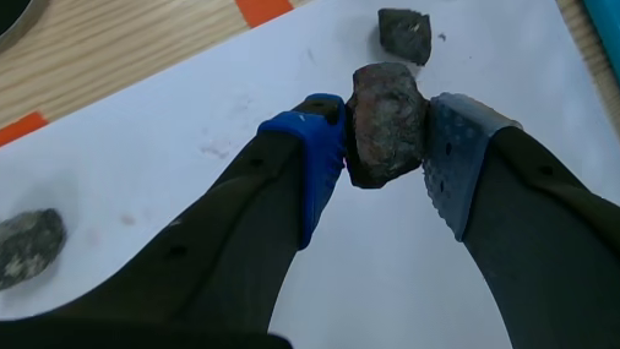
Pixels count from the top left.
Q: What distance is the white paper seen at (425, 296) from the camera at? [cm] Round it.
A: The camera is separated from the white paper seen at (425, 296) by 20 centimeters.
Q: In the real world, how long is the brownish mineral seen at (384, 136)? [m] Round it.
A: The estimated length of the brownish mineral seen at (384, 136) is 0.04 meters.
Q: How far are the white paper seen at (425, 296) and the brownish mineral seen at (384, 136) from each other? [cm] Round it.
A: A string stretched from the white paper seen at (425, 296) to the brownish mineral seen at (384, 136) would measure 10 centimeters.
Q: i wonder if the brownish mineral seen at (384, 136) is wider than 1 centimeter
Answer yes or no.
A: yes
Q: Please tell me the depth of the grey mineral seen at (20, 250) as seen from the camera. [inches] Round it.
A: The distance between the lens and the grey mineral seen at (20, 250) is 6 inches.
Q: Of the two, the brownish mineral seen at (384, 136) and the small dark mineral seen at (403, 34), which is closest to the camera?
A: Comparing the brownish mineral seen at (384, 136) and the small dark mineral seen at (403, 34), the smaller distance from the camera belongs to the brownish mineral.
